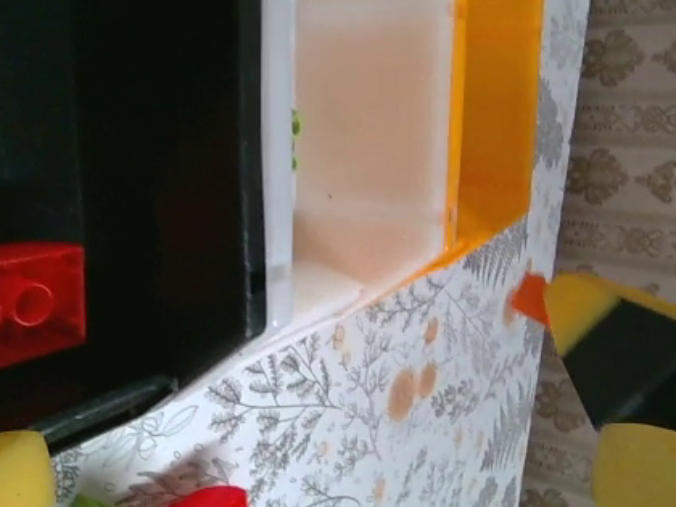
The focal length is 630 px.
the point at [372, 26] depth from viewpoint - 272 millimeters.
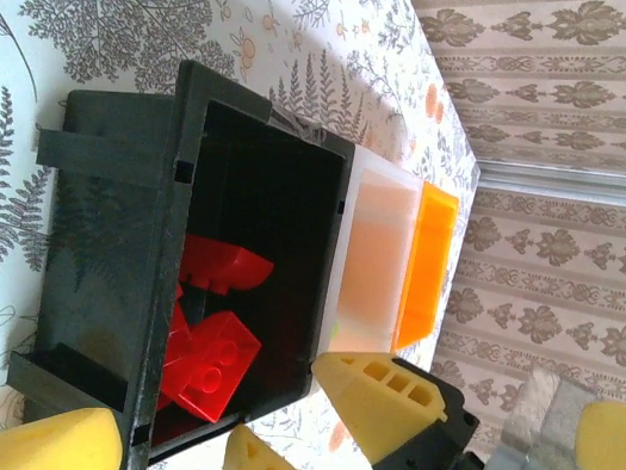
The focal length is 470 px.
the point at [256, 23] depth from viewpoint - 283 millimeters.
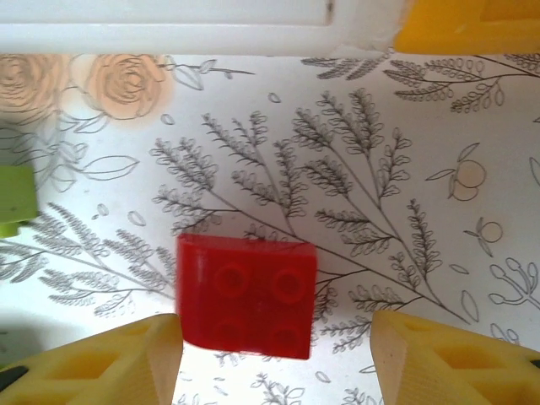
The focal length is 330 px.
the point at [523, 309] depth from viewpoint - 108 millimeters.
